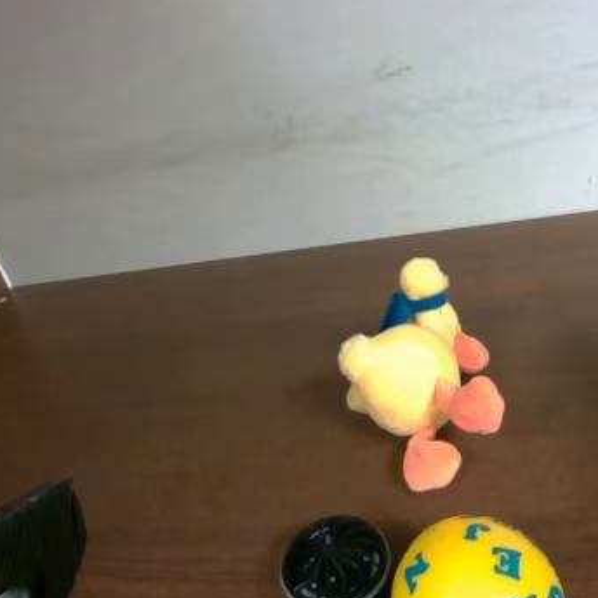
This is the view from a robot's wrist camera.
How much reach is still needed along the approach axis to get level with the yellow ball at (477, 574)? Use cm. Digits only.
7.3
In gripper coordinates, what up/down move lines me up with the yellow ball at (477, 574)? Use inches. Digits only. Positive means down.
4.3
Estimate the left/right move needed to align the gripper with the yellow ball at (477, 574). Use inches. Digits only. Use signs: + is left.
-1.8
